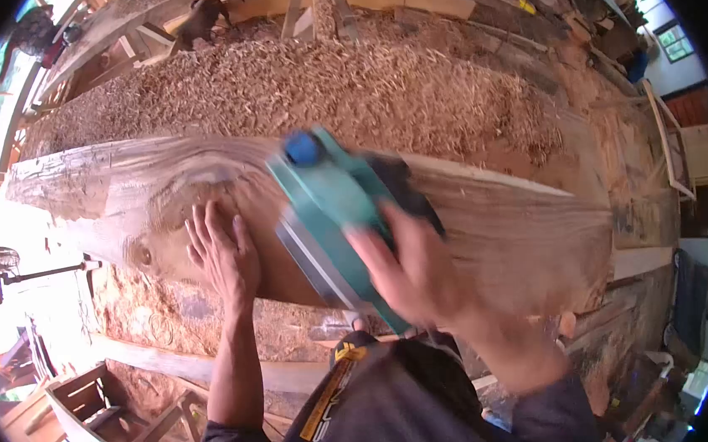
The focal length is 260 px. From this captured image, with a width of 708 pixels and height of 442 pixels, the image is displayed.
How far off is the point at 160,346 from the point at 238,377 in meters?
1.632

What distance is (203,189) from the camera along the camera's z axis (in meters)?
0.370

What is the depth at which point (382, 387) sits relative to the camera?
1.077 feet

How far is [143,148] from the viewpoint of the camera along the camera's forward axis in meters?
0.367

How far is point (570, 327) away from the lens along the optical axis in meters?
1.344

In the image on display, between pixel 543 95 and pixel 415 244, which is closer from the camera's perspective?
pixel 415 244

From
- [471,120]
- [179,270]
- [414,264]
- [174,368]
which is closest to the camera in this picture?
[414,264]

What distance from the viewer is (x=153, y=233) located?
1.176ft

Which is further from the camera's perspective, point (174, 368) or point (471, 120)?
point (174, 368)

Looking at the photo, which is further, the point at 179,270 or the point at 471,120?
the point at 471,120

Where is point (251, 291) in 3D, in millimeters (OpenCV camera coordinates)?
(-145, 98, 333)

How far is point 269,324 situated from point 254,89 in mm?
1218

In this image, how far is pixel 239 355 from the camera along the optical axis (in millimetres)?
295

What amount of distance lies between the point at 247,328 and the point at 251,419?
0.141 meters

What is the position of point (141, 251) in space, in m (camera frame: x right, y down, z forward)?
(-0.399, 0.051, 0.359)

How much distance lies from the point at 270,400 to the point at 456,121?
173.7 centimetres

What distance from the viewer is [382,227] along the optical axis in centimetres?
21.4

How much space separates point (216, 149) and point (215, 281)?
0.709ft

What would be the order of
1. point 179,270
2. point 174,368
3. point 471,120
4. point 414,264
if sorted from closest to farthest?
point 414,264 < point 179,270 < point 471,120 < point 174,368

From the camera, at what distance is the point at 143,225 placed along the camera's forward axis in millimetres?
361

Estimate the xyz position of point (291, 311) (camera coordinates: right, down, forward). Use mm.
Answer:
(-336, 486, 1294)

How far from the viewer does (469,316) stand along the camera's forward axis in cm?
20.3

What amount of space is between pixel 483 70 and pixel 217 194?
0.599 meters
